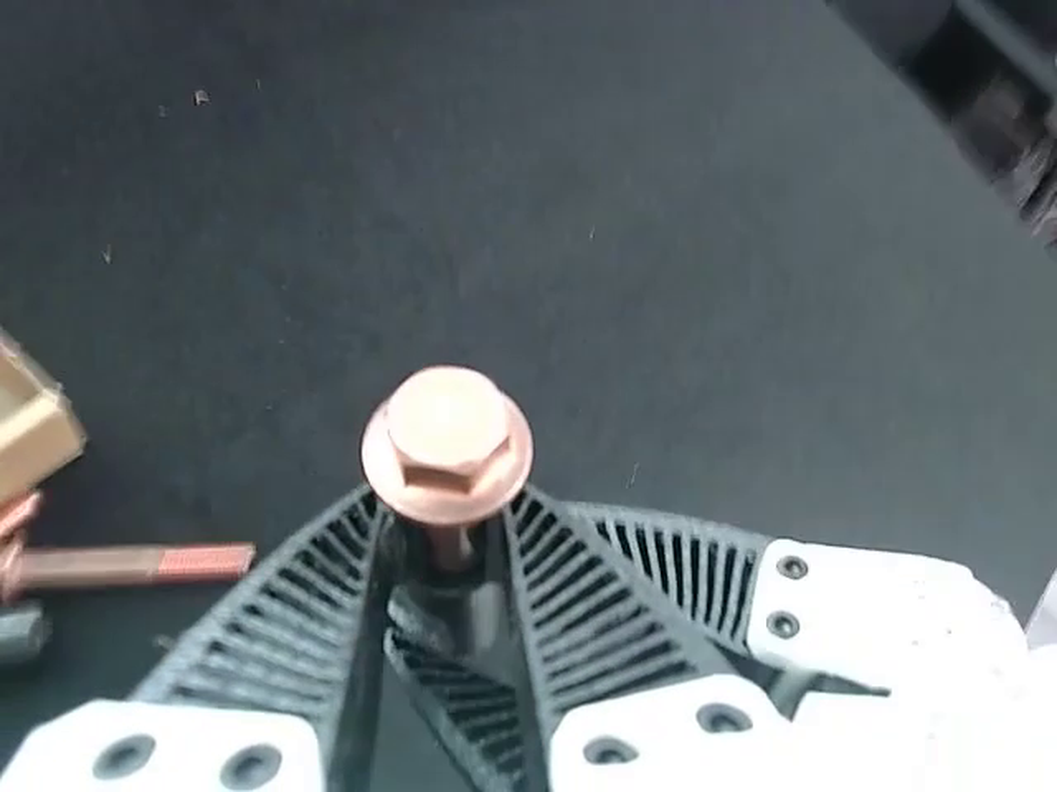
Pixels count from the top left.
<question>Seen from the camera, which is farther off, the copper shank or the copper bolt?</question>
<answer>The copper shank</answer>
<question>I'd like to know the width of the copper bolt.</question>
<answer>2 cm</answer>
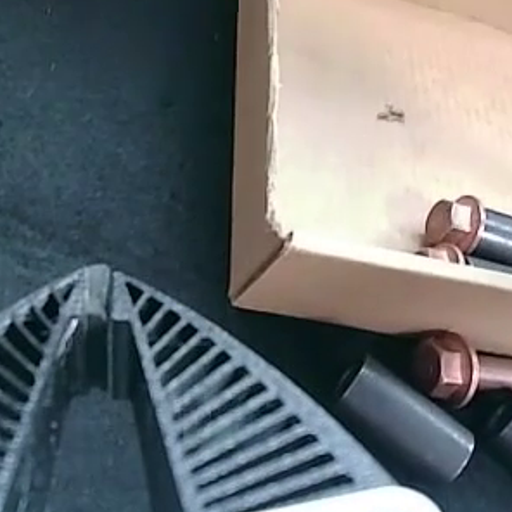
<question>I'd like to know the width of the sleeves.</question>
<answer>2 cm</answer>
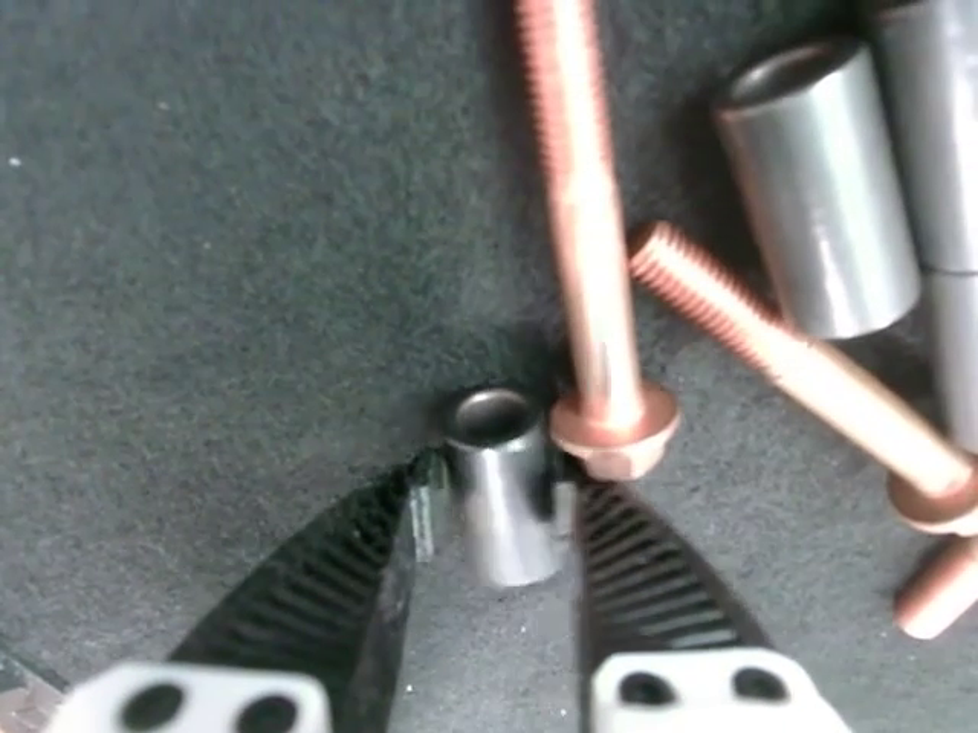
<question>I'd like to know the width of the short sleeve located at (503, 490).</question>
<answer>2 cm</answer>
